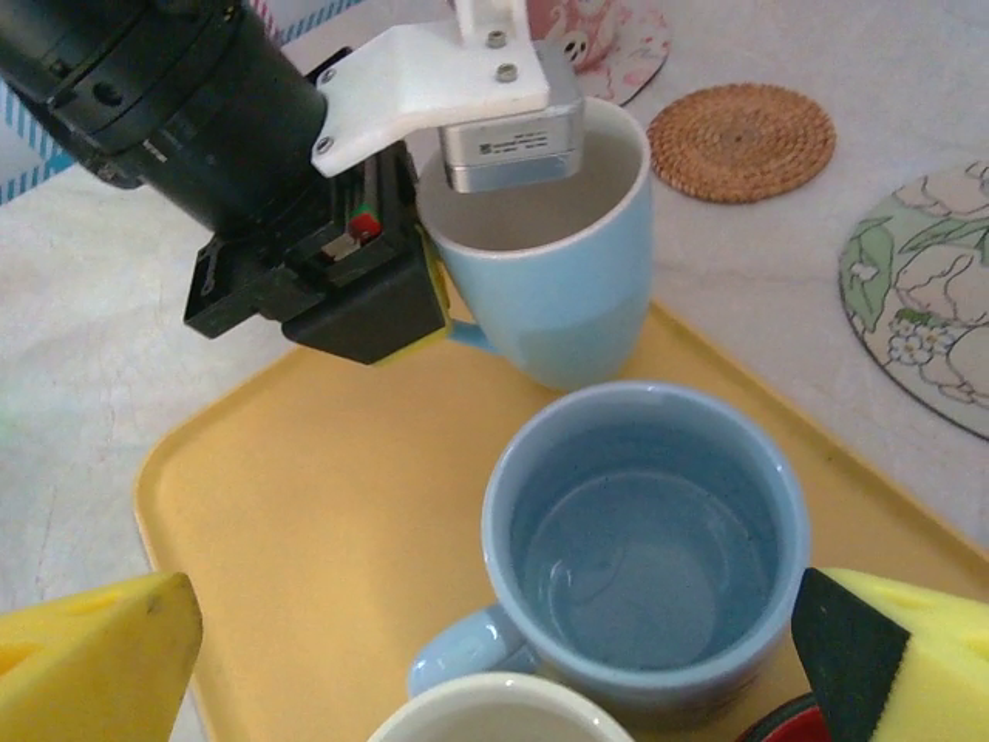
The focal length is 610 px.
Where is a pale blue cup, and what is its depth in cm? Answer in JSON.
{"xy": [646, 529], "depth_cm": 24.9}
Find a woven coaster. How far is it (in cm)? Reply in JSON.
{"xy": [747, 142], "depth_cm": 36.2}
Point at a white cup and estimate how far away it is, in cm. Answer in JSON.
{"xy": [489, 707], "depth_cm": 14.8}
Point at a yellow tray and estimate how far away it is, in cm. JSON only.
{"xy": [314, 503], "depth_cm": 29.5}
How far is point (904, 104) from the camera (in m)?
0.357
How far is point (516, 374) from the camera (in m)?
0.310
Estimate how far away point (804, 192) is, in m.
0.337
